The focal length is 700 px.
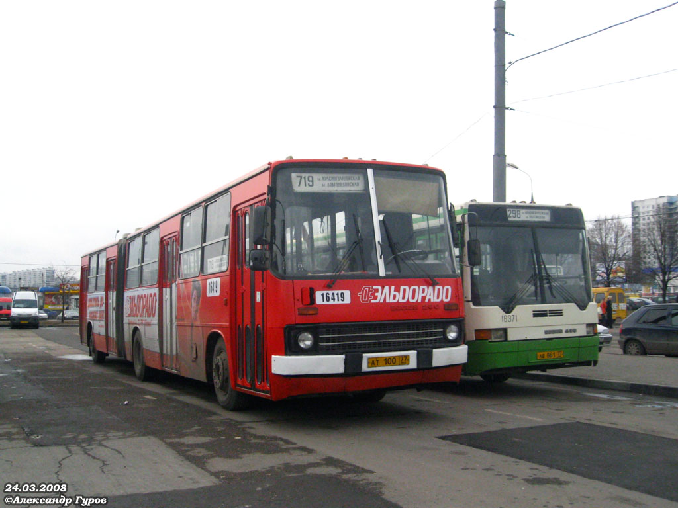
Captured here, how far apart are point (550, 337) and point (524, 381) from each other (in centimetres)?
321

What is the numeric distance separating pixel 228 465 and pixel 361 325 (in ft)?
7.76

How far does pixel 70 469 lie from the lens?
21.2ft

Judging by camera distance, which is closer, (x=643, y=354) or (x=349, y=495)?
(x=349, y=495)

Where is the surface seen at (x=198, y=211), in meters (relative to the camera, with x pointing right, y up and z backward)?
(-2.32, 0.69, -11.50)

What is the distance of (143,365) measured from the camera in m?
14.6

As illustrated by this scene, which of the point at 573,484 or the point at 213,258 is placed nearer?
the point at 573,484

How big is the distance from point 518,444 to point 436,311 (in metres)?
1.93

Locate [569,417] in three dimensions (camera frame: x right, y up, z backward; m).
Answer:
(3.07, -2.18, -9.32)

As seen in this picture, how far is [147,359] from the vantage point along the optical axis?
47.0 ft

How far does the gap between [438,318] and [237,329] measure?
8.83ft

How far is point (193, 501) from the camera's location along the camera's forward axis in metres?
5.40

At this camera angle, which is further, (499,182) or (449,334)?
(499,182)

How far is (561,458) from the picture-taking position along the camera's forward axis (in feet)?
22.1

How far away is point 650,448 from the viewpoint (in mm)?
7199

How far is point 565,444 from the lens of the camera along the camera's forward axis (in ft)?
24.4

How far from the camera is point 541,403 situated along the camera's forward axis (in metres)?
10.7

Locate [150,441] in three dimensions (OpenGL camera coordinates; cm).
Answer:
(-211, -210, -781)

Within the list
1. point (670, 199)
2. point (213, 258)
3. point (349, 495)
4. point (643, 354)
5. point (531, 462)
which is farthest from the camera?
point (670, 199)

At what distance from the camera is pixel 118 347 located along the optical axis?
1689 cm

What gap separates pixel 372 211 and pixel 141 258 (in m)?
8.16

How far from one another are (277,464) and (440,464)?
153cm

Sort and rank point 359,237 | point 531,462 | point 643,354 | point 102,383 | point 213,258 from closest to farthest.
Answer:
point 531,462
point 359,237
point 213,258
point 102,383
point 643,354
